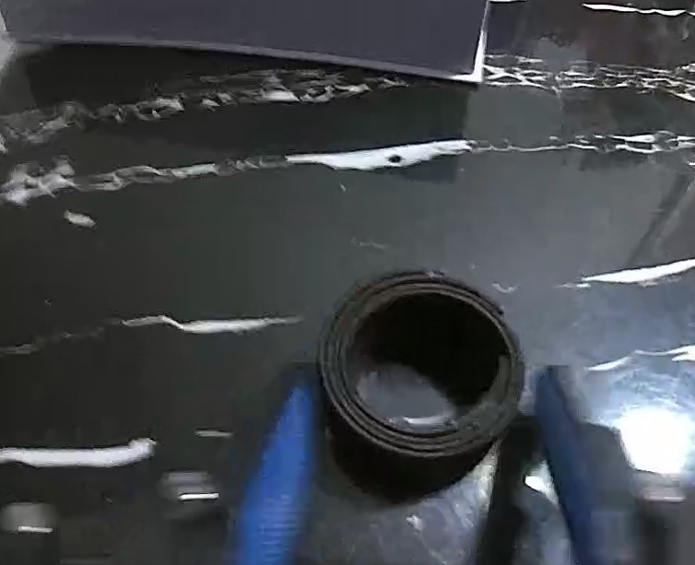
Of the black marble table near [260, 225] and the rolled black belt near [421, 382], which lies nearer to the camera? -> The rolled black belt
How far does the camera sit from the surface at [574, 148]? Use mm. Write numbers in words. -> One hundred eighty-one millimetres
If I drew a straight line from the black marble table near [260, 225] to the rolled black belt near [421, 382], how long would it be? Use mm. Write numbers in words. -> Sixty-six millimetres
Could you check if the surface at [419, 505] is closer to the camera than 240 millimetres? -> Yes
